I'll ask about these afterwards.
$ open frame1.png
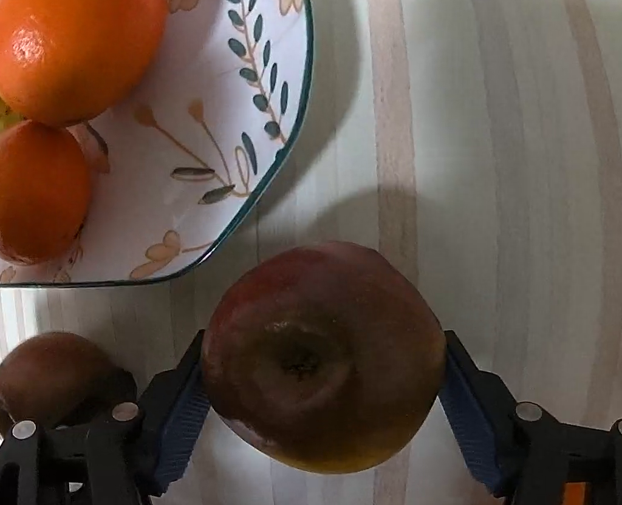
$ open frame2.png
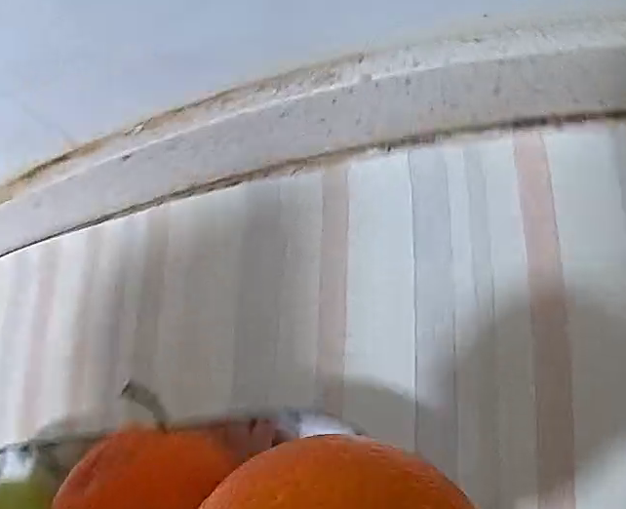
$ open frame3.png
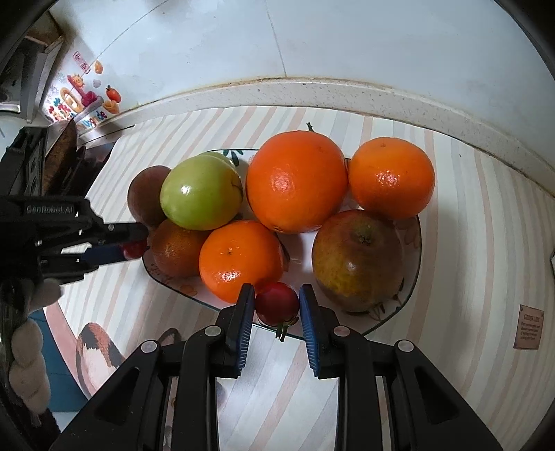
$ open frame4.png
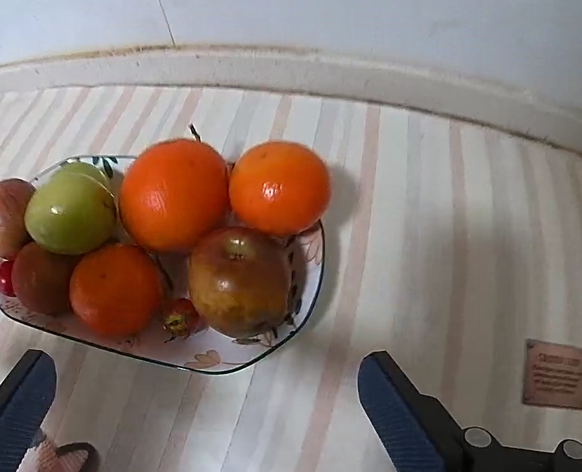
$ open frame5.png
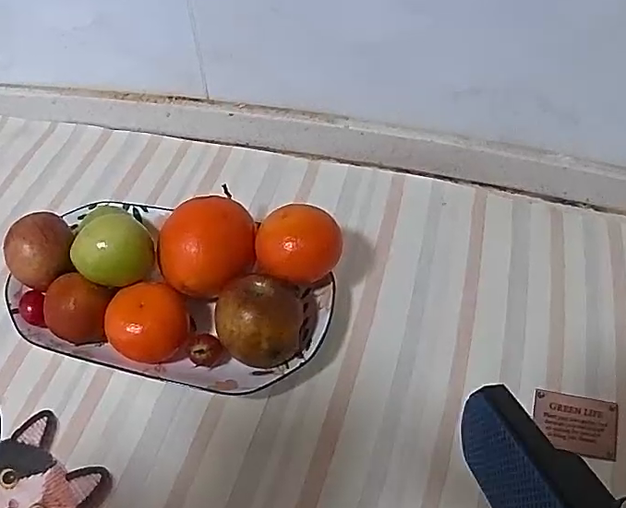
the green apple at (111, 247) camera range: 389 mm
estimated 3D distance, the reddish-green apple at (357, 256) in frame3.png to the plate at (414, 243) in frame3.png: 66 mm
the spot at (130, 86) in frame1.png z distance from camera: 116 mm
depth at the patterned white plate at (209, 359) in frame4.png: 229 mm
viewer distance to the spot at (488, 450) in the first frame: 66 mm
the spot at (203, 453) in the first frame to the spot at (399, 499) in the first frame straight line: 88 mm
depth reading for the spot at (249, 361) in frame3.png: 157 mm
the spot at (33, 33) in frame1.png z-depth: 78 mm
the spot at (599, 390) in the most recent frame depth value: 401 mm
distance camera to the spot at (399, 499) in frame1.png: 126 mm
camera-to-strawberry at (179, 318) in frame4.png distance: 231 mm
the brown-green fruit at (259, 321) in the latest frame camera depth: 377 mm
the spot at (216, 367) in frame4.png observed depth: 222 mm
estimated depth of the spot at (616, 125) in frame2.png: 223 mm
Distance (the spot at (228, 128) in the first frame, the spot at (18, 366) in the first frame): 132 mm
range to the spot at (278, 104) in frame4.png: 362 mm
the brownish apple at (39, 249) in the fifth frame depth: 406 mm
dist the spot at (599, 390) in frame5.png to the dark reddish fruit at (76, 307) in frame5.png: 404 mm
